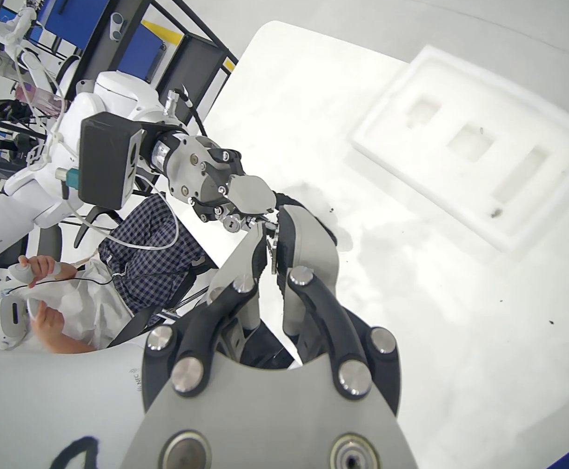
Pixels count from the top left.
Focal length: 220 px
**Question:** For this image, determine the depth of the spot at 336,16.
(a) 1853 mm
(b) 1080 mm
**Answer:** (b)

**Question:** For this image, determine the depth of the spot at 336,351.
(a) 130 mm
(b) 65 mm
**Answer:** (b)

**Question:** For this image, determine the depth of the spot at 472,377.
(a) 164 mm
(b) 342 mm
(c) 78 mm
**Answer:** (b)

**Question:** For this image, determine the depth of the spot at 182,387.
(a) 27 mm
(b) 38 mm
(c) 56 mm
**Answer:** (c)

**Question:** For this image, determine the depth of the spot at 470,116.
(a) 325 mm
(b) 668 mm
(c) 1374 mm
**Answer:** (a)

